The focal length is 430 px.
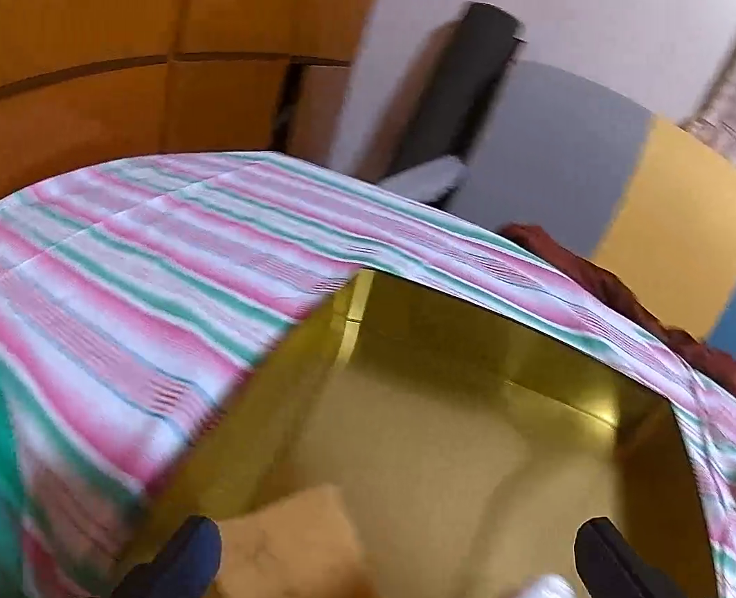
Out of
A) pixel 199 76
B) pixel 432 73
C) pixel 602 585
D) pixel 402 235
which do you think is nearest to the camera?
pixel 602 585

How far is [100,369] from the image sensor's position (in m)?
0.238

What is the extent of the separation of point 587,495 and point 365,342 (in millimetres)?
198

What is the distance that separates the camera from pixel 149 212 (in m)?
0.434

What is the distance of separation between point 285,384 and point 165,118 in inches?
28.29

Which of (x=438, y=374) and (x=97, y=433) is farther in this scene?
(x=438, y=374)

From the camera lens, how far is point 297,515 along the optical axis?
14.8 centimetres

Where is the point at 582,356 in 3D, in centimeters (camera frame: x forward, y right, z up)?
(29.0, 16.2, -3.8)

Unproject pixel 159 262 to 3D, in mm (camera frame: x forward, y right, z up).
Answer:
(355, -189, 41)

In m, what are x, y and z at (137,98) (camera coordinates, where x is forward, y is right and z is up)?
(0.624, -0.409, 0.383)

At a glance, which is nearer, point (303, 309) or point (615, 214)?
point (303, 309)

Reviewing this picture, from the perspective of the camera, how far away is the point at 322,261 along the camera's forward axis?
1.348 feet

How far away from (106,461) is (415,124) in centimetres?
113.5

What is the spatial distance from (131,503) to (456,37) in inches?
49.53

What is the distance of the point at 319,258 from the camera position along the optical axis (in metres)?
0.415

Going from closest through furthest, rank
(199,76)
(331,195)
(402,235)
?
(402,235) < (331,195) < (199,76)

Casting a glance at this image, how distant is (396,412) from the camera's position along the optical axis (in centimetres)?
26.9

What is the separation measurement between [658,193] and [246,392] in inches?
40.68

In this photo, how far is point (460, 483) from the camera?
22.9cm

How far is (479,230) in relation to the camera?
0.557m

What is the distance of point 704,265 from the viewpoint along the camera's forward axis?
0.809m

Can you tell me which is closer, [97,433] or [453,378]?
[97,433]

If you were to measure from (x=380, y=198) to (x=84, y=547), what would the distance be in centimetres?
53.2
